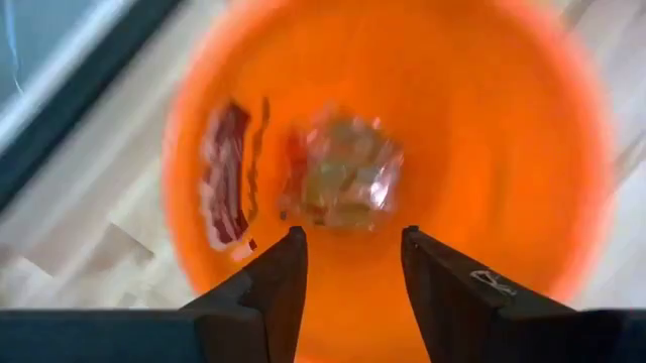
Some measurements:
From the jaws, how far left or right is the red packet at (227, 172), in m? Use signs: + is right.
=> -0.054
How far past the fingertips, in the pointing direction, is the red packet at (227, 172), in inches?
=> 1.6
